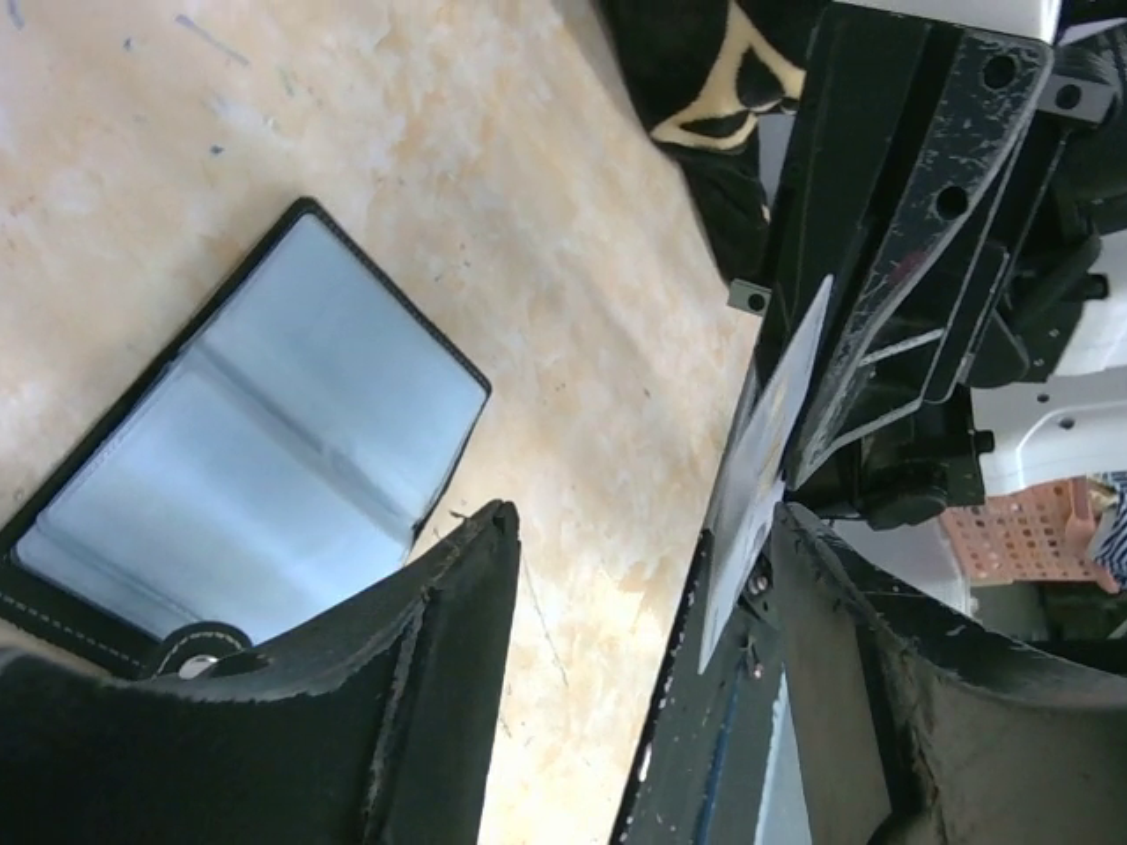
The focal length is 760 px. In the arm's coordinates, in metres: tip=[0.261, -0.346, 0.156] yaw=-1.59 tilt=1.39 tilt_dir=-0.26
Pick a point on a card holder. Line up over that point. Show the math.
Card holder: pixel (238, 500)
Spot straight below the gripper: (288, 594)
Gap right in the picture ≈ -0.020 m
Gap up in the picture ≈ 0.024 m
Picture right, in the arm's axes = (cos(yaw), sin(yaw)) = (cos(-1.59), sin(-1.59)) = (-0.019, -1.000)
Picture up, in the arm's axes = (-sin(yaw), cos(yaw)) = (1.000, -0.019)
Move = gap right × picture right + gap up × picture up = -0.020 × (-0.019, -1.000) + 0.024 × (1.000, -0.019) = (0.024, 0.020) m
Goal = tip + move = (0.261, -0.346) + (0.024, 0.020) = (0.285, -0.326) m
Distance to move = √(0.024² + 0.020²) = 0.031 m
Lined up to begin with (within 0.02 m)? 0.031 ≥ 0.02, so no
